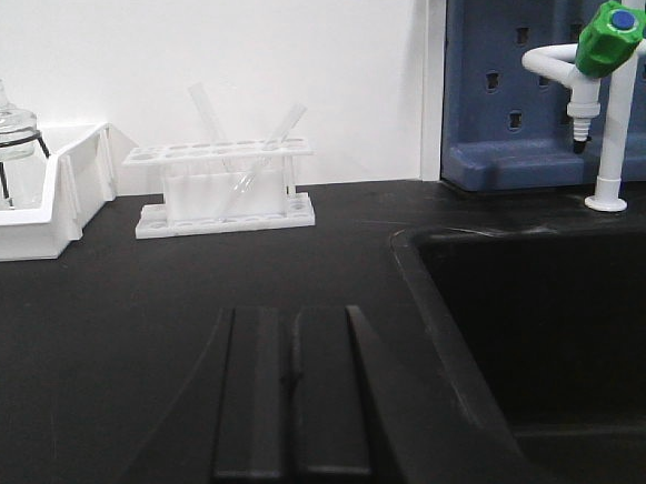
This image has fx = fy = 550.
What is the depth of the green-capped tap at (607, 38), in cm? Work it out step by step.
Actual span ≈ 4.1 cm
Edge pixels: (588, 24), (631, 56)
Span in pixels = √((631 - 588)² + (56 - 24)²) = 54 px
Depth = focal length × actual span / span in pixels = 550 × 4.1 / 54 = 41.8 cm
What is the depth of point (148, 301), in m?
0.53
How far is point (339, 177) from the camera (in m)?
0.83
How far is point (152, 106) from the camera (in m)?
0.79
